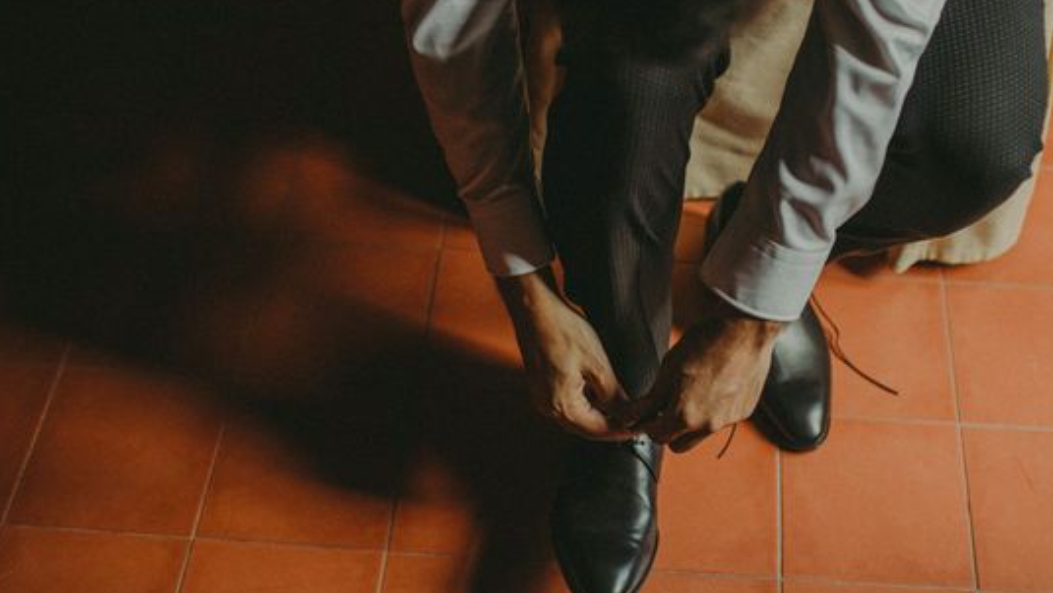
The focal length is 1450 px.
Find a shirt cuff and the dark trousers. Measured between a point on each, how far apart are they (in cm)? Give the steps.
Shirt cuff: pixel (762, 276), depth ≈ 119.4 cm
Dark trousers: pixel (916, 176), depth ≈ 130.9 cm
Gap across the image ≈ 17.6 cm
Depth gap = 130.9 − 119.4 = 11.5 cm
Straight-line distance = √(gap across the image² + depth gap²) = √(17.6² + 11.5²) = 21.0 cm
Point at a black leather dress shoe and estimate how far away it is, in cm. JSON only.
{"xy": [788, 365], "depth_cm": 149.7}
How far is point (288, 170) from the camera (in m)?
1.685
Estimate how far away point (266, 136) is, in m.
1.710
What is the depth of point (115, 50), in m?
1.790
